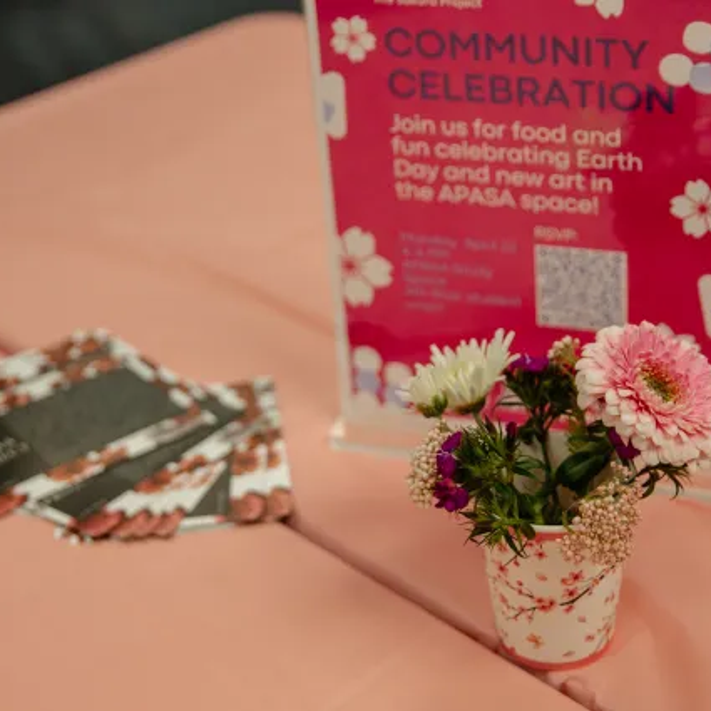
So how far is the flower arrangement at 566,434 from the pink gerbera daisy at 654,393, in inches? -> About 3.2 inches
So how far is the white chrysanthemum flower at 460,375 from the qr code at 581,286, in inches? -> About 5.9 inches
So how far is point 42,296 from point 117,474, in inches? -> About 9.6 inches
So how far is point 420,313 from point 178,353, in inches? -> About 8.2 inches
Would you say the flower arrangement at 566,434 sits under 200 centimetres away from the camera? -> Yes
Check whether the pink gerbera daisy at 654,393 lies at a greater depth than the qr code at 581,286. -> No
